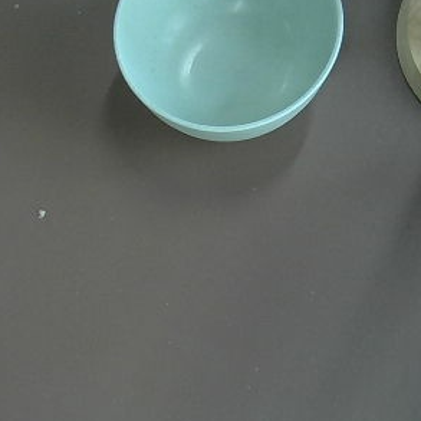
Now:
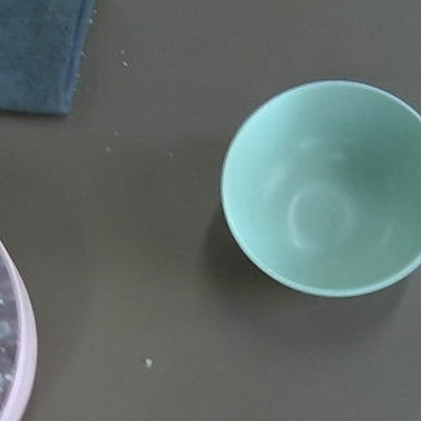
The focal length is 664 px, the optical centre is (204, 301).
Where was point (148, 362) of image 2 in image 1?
[41, 213]
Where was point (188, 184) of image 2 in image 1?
[94, 41]
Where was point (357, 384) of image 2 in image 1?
[248, 238]
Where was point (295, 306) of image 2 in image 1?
[192, 162]
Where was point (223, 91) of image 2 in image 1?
out of view
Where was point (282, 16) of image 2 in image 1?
out of view
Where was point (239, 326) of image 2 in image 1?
[135, 180]
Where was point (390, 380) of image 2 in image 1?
[281, 234]
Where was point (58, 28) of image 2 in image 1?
out of view
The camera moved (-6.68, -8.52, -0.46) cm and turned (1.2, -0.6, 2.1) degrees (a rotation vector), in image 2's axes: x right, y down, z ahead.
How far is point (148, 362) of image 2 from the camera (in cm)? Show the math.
Same point in image 1: (41, 213)
Lens distortion: small
With the camera's turn undone = (41, 213) rotated by (-1.2, 0.6, -2.1) degrees = (46, 233)
Shift in y = 233 - 362 = -129 px
Pixels from centre = 233 - 301 = -68 px
Depth = (focal length * move down - pixels from centre * move ahead) / shift = (664 * (-8.52) - (-68) * (-0.46)) / (-129) = (-5657.28 - 31.28) / (-129) = -5688.56 / (-129) = 44.1 cm
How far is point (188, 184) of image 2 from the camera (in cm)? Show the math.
Same point in image 1: (94, 41)
Lens distortion: small
With the camera's turn undone = (94, 41) rotated by (-1.2, 0.6, -2.1) degrees = (93, 61)
Shift in y = 61 - 184 = -123 px
Pixels from centre = 61 - 301 = -240 px
Depth = (focal length * move down - pixels from centre * move ahead) / shift = (664 * (-8.52) - (-240) * (-0.46)) / (-123) = (-5657.28 - 110.4) / (-123) = -5767.68 / (-123) = 46.9 cm
